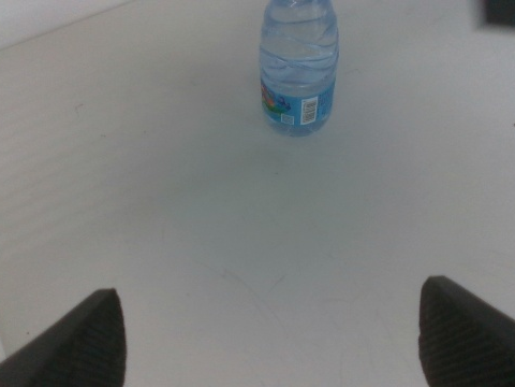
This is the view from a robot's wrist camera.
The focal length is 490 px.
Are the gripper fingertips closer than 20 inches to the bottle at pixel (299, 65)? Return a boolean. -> True
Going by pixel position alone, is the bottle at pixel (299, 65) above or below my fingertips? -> Above
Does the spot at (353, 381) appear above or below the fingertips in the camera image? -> Below
